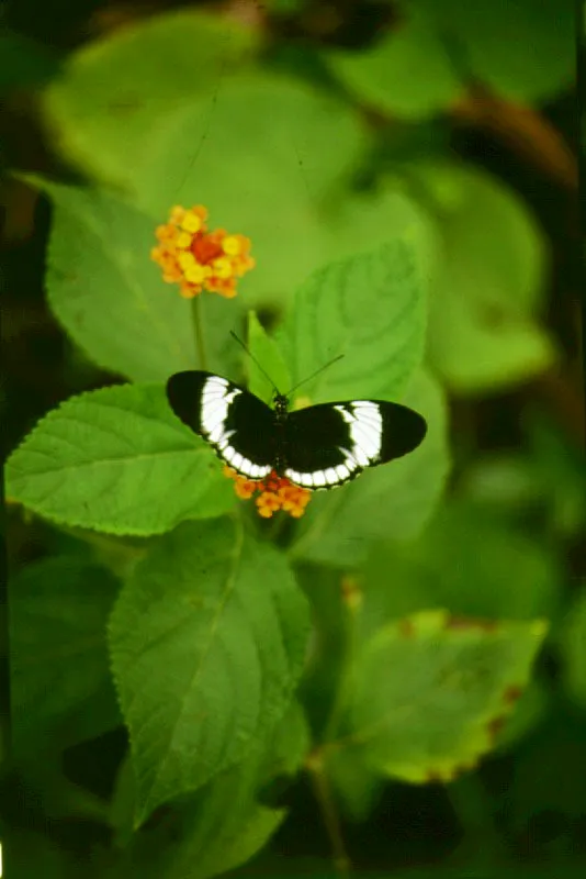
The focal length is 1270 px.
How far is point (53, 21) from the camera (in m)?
0.45
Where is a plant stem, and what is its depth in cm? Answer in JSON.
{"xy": [198, 329], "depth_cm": 36.0}
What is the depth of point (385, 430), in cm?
33.6
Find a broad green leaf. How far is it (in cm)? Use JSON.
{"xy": [204, 654], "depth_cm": 34.5}
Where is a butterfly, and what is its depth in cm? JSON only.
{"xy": [292, 434], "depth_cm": 34.0}
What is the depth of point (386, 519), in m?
0.39
